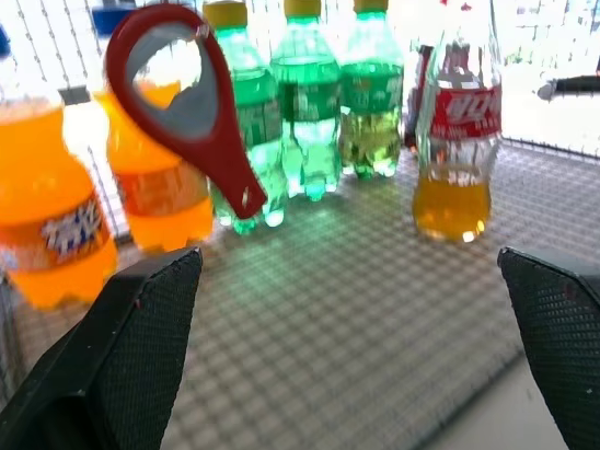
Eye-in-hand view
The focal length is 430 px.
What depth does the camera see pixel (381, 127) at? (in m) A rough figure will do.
Roughly 0.38 m
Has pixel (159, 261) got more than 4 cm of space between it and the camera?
Yes
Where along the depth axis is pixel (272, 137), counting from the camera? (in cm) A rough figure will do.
Roughly 30 cm
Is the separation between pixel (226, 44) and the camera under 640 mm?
Yes
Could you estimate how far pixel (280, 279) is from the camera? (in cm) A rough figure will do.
Roughly 28 cm
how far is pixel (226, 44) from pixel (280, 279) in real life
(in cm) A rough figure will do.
Roughly 16 cm
